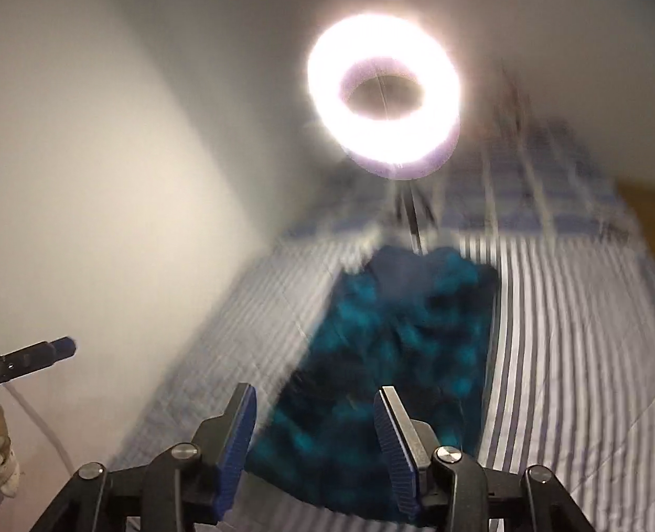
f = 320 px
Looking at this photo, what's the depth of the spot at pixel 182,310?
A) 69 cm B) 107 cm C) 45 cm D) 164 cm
A

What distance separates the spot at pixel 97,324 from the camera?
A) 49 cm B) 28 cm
A

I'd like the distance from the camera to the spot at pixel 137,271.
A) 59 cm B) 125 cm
A

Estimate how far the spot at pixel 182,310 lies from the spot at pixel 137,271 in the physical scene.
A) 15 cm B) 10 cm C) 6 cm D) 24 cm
A

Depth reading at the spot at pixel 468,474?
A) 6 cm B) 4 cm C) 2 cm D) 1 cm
A

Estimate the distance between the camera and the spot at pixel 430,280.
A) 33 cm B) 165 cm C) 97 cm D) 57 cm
D

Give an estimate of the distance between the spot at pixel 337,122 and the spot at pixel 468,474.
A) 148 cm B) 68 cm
B

